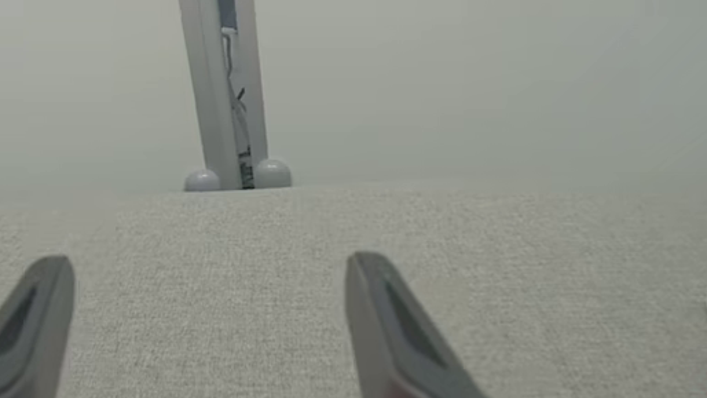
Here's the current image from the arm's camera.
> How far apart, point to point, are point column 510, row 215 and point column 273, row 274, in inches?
5.0 inches
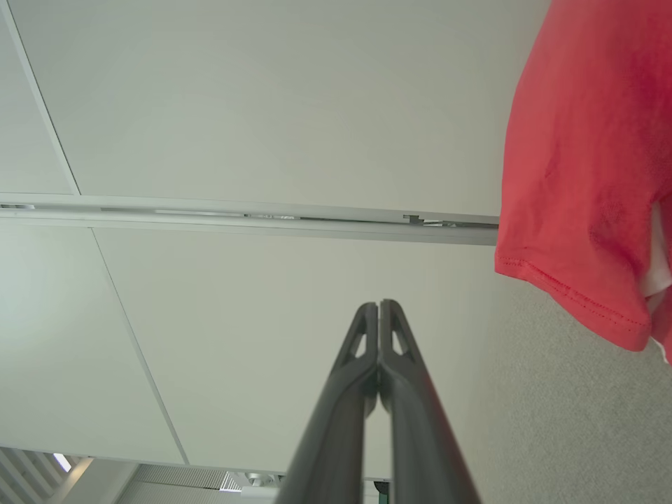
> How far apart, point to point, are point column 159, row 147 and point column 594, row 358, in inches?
21.5 inches
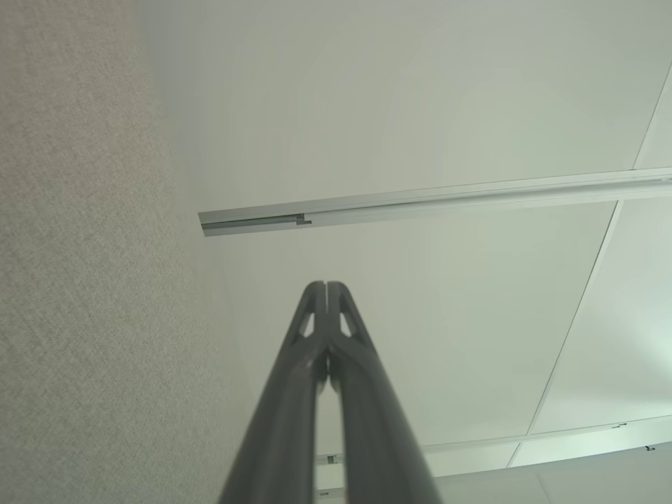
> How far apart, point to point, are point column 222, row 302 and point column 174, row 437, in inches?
8.1 inches
